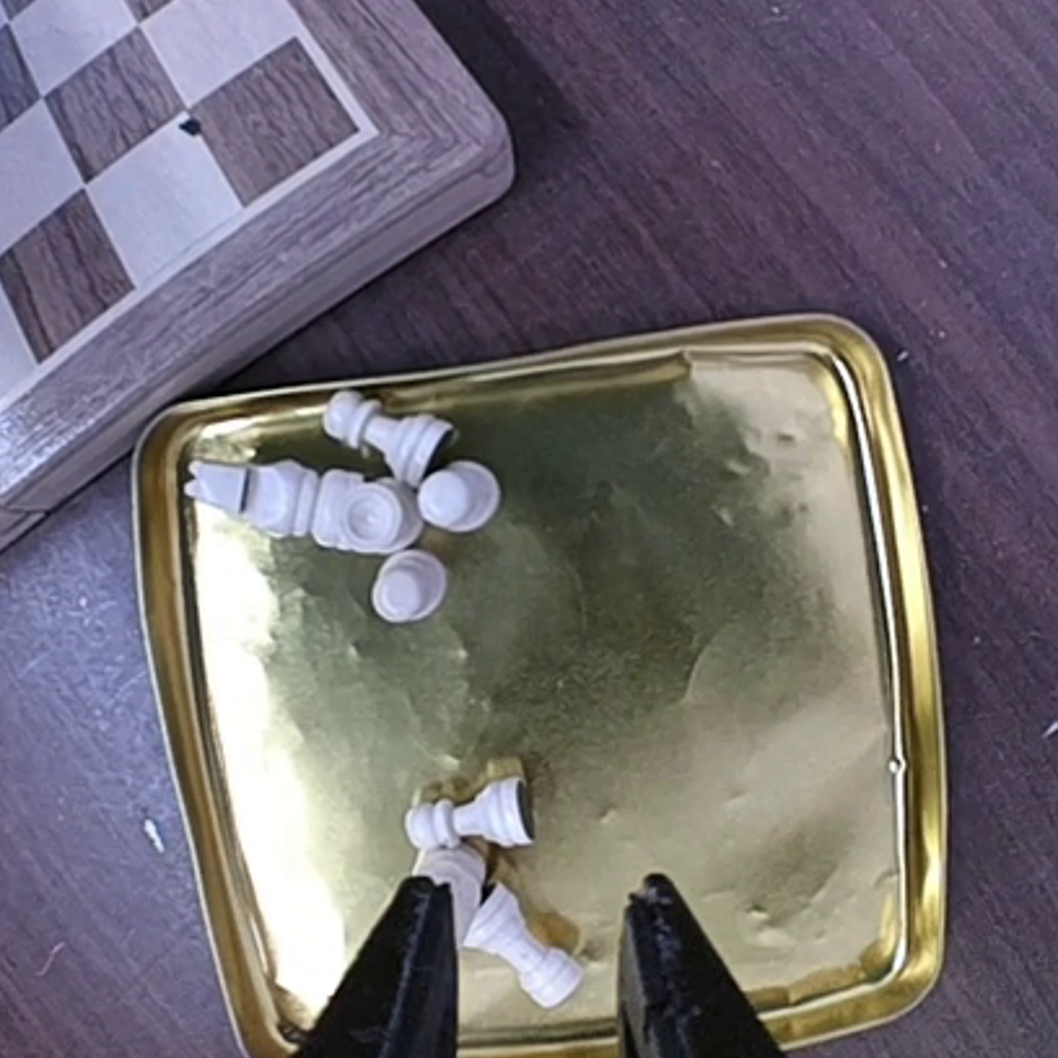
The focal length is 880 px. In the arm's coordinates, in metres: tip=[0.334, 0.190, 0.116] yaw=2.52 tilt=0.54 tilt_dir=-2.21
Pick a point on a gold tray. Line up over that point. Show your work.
Gold tray: pixel (680, 628)
Where the gripper would land: (533, 739)
Offset right in the picture ≈ 0.035 m
Offset up in the picture ≈ 0.025 m
Picture right, in the arm's axes = (cos(yaw), sin(yaw)) = (cos(2.52), sin(2.52)) = (-0.813, 0.582)
Picture up, in the arm's axes = (-sin(yaw), cos(yaw)) = (-0.582, -0.813)
Move = offset right × picture right + offset up × picture up = 0.035 × (-0.813, 0.582) + 0.025 × (-0.582, -0.813) = (-0.043, 0.000) m
Goal = tip + move = (0.334, 0.190) + (-0.043, 0.000) = (0.291, 0.190) m
Distance to move = √((-0.043)² + 0.000²) = 0.043 m
Lined up to begin with (within 0.02 m)? 0.043 ≥ 0.02, so no
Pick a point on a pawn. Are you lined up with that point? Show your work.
Pawn: pixel (501, 818)
Where the gripper would land: (533, 739)
Offset right in the picture ≈ -0.007 m
Offset up in the picture ≈ -0.016 m
Picture right, in the arm's axes = (cos(yaw), sin(yaw)) = (cos(2.52), sin(2.52)) = (-0.813, 0.582)
Picture up, in the arm's axes = (-sin(yaw), cos(yaw)) = (-0.582, -0.813)
Move = offset right × picture right + offset up × picture up = -0.007 × (-0.813, 0.582) + (-0.016) × (-0.582, -0.813) = (0.015, 0.009) m
Goal = tip + move = (0.334, 0.190) + (0.015, 0.009) = (0.349, 0.199) m
Distance to move = √(0.015² + 0.009²) = 0.017 m
Lined up (within 0.02 m)? 0.017 < 0.02, so yes
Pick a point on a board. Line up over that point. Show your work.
Board: pixel (58, 112)
Where the gripper would land: (533, 739)
Offset right in the picture ≈ -0.112 m
Offset up in the picture ≈ 0.147 m
Picture right, in the arm's axes = (cos(yaw), sin(yaw)) = (cos(2.52), sin(2.52)) = (-0.813, 0.582)
Picture up, in the arm's axes = (-sin(yaw), cos(yaw)) = (-0.582, -0.813)
Move = offset right × picture right + offset up × picture up = -0.112 × (-0.813, 0.582) + 0.147 × (-0.582, -0.813) = (0.006, -0.185) m
Goal = tip + move = (0.334, 0.190) + (0.006, -0.185) = (0.340, 0.005) m
Distance to move = √(0.006² + (-0.185)²) = 0.185 m
Lined up to begin with (within 0.02 m)? 0.185 ≥ 0.02, so no
